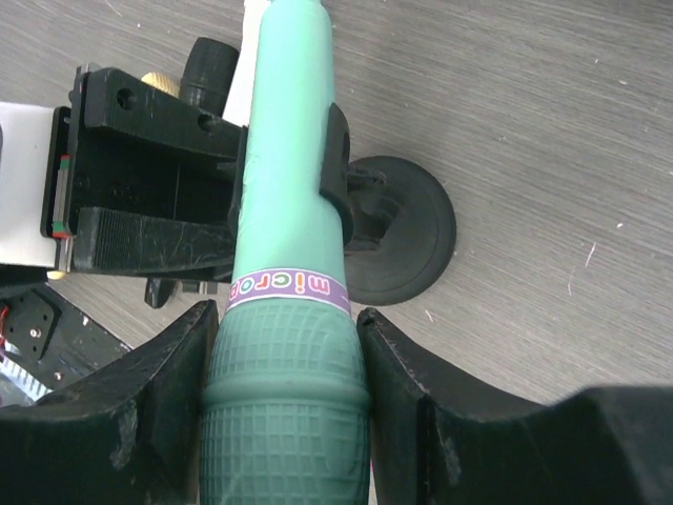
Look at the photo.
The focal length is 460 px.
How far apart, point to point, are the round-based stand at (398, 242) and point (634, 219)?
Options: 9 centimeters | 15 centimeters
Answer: 15 centimeters
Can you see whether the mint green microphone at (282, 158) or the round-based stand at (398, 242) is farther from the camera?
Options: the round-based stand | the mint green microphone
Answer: the round-based stand
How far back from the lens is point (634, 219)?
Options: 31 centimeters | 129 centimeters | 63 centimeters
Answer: 31 centimeters
